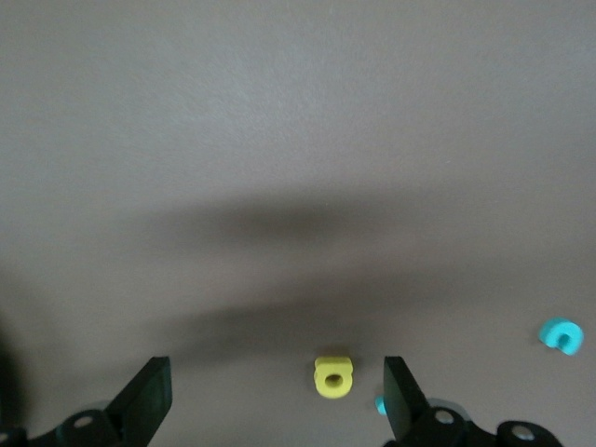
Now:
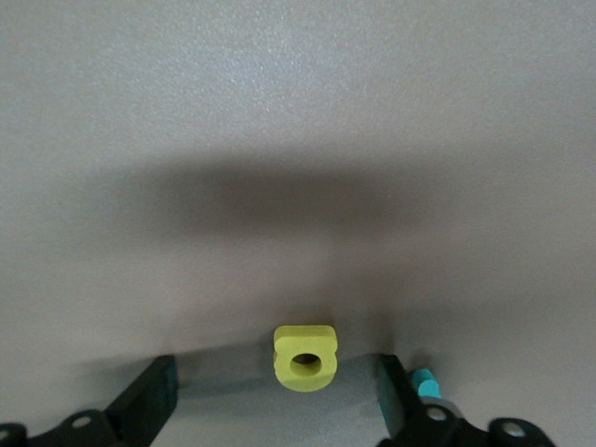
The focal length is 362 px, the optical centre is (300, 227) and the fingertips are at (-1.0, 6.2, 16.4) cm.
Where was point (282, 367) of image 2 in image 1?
[320, 383]
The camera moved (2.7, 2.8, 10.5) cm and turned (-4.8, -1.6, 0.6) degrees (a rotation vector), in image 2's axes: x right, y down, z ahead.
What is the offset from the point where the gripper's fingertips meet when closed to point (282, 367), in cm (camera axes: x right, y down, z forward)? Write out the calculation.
Same point in image 1: (320, 383)
Lens distortion: small
Corrected for the turn = (320, 383) rotated by (4.8, 1.6, -0.6) degrees = (331, 348)
Shift in x = 331 - 282 = 49 px
Pixels from centre = 331 - 300 = 31 px
Depth = (focal length * move right - pixels from centre * move ahead) / shift = (362 * 2.7 - 31 * 10.5) / 49 = (977.4 - 325.5) / 49 = 651.9 / 49 = 13.3 cm
Right of the camera = (x - centre x) * depth / focal length = (282 - 300) * 13.3 / 362 = -0.7 cm
Down from the camera = (y - centre y) * depth / focal length = (367 - 227) * 13.3 / 362 = 5.1 cm
Offset = (right, down, depth) - fingertips = (-0.7, 5.1, 13.3) - (-1.0, 6.2, 16.4) = (0.3, -1.1, -3.1) cm
Would closing now pinch that exact spot? maybe
